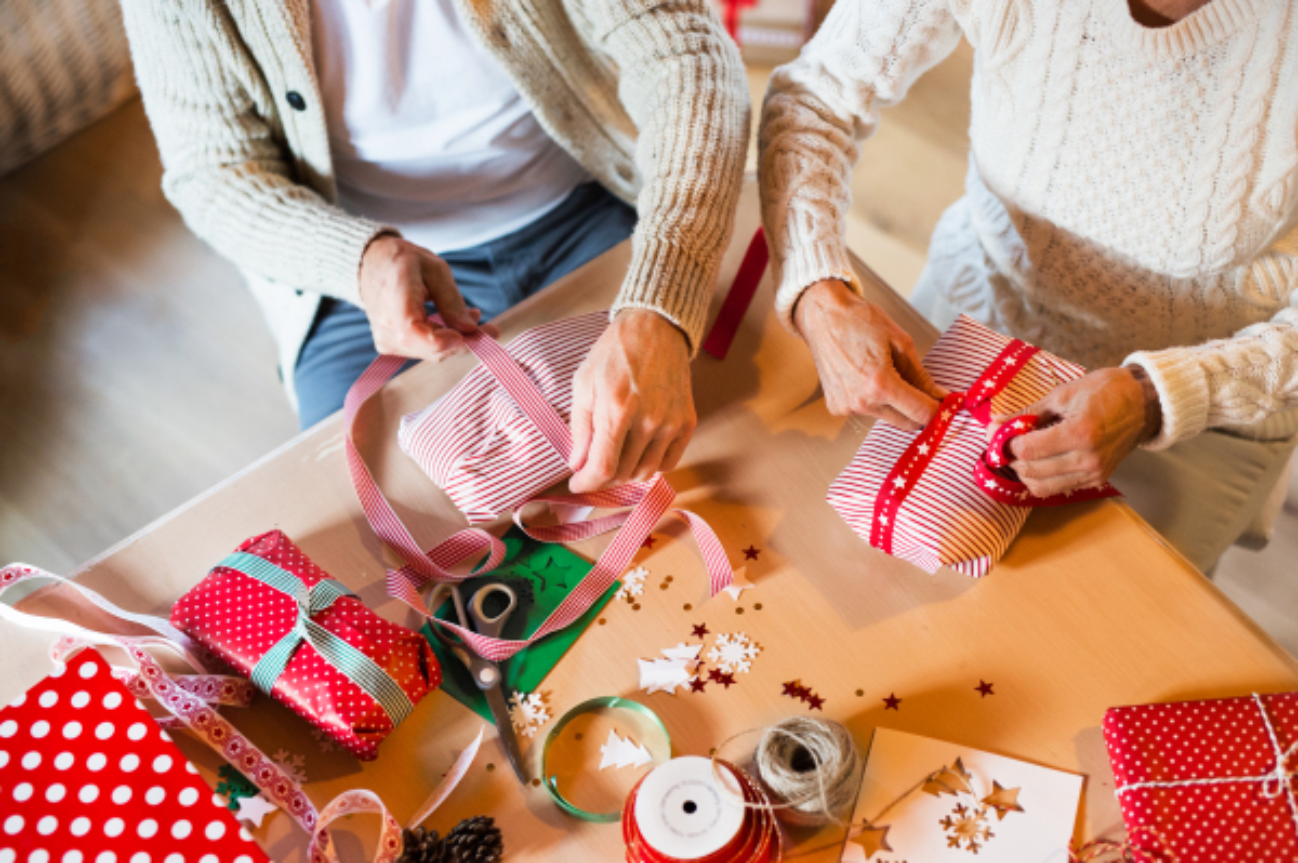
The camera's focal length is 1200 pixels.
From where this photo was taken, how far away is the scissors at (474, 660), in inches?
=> Roughly 38.7 inches
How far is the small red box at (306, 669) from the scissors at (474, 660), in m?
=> Roughly 0.136 metres
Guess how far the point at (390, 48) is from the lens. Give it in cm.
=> Roughly 124.0 centimetres
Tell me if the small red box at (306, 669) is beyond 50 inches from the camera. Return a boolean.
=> False
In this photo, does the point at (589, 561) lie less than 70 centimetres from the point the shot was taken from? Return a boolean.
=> False
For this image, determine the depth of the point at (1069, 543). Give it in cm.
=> Roughly 99.5 centimetres
